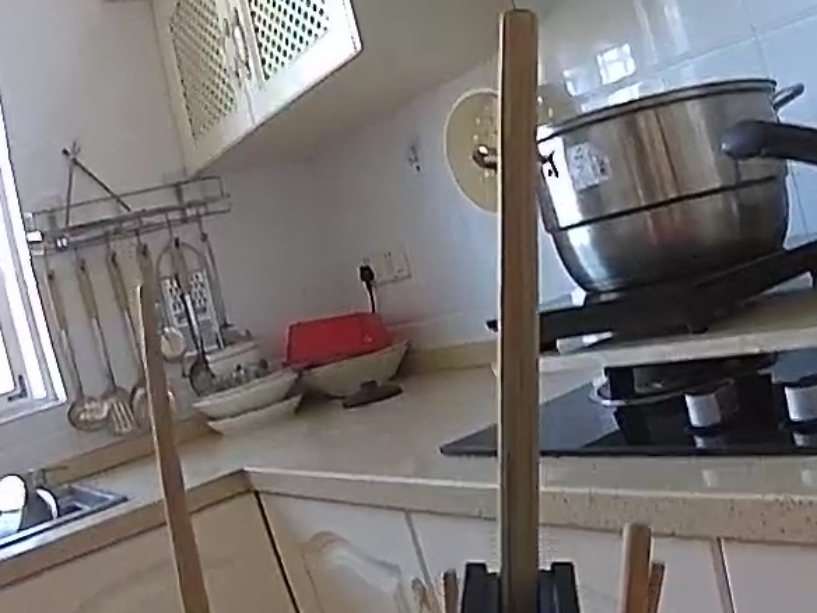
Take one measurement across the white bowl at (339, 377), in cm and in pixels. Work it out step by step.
True size ≈ 20.6 cm
Opposite edges: (308, 388), (403, 358)
Size in pixels = √((403 - 308)² + (388 - 358)²) = 100 px
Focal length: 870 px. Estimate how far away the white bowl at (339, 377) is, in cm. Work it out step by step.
Depth = focal length · true size / size in pixels = 870 · 20.6 / 100 = 179.2 cm
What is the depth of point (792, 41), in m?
1.036
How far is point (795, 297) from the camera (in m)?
0.851
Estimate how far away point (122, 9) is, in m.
1.658
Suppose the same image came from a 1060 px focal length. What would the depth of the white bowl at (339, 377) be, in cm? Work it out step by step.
Depth = focal length · true size / size in pixels = 1060 · 20.6 / 100 = 218.4 cm
